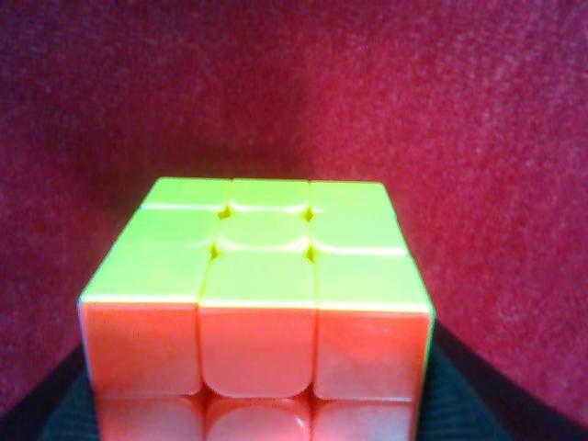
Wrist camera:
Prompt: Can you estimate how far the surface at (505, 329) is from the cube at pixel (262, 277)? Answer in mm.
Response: 140 mm.

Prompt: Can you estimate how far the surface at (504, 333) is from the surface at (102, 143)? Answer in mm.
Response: 155 mm.

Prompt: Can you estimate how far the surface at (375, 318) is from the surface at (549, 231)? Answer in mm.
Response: 119 mm.

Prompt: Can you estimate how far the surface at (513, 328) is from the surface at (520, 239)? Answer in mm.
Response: 38 mm.

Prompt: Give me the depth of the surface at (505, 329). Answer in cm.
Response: 20.9 cm.

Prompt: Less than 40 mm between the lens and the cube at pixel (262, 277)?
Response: No.

